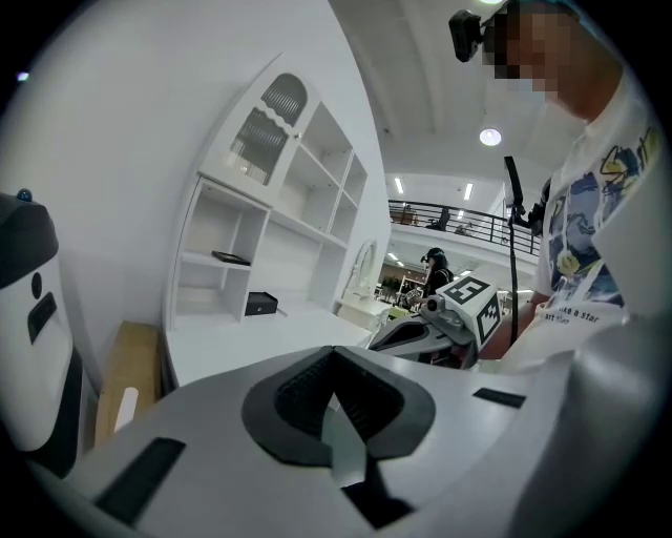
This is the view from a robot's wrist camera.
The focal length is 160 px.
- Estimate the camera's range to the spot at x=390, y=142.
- 4.08m.
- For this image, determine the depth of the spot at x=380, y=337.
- 0.20m.
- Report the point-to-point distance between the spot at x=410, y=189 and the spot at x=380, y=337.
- 6.02m.
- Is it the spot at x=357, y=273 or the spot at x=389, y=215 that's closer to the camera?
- The spot at x=357, y=273.
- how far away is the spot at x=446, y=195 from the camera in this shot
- 4.39m.
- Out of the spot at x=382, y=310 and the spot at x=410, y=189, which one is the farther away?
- The spot at x=410, y=189.
